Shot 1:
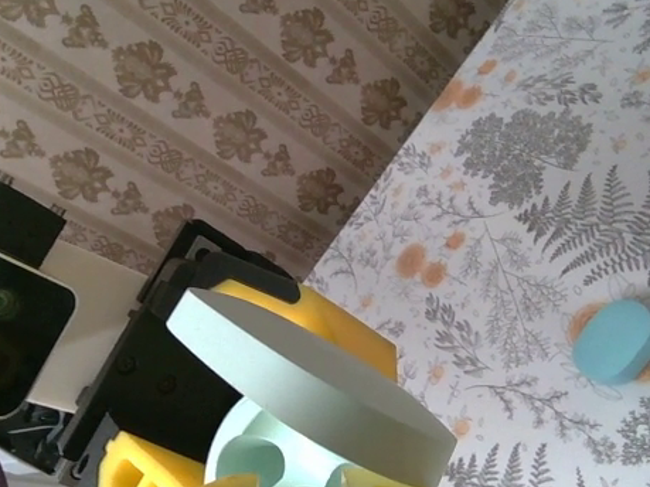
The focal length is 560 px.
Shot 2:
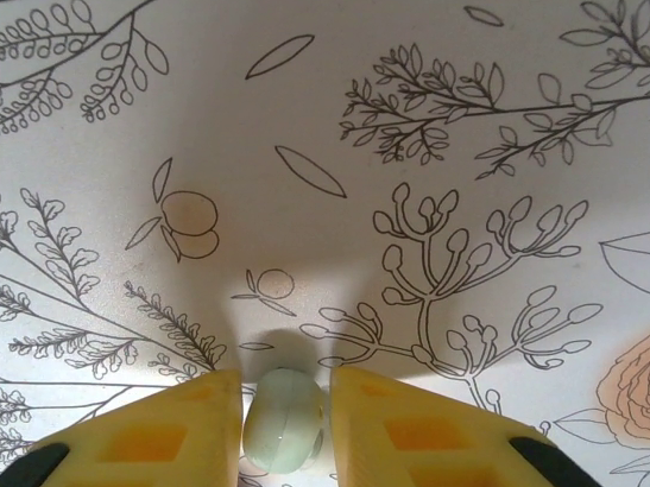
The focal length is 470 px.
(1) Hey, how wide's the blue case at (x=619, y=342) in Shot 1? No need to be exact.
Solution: approximately 6 centimetres
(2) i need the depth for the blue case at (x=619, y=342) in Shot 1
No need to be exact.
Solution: approximately 36 centimetres
